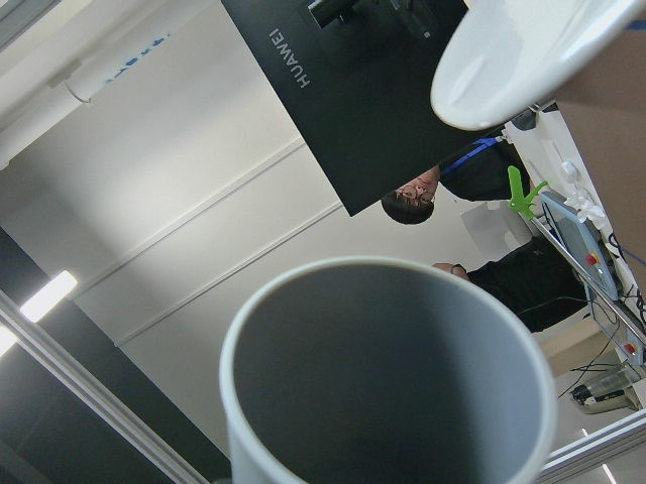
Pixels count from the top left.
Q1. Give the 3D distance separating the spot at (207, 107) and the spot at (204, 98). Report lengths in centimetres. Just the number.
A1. 5

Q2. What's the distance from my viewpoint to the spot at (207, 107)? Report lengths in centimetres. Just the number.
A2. 261

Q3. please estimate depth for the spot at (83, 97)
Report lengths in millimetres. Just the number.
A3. 2256

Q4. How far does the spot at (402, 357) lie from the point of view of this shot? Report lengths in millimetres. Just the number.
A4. 155

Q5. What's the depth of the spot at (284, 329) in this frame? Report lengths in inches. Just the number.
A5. 6

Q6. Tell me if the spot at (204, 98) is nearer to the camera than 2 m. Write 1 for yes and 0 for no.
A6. 0

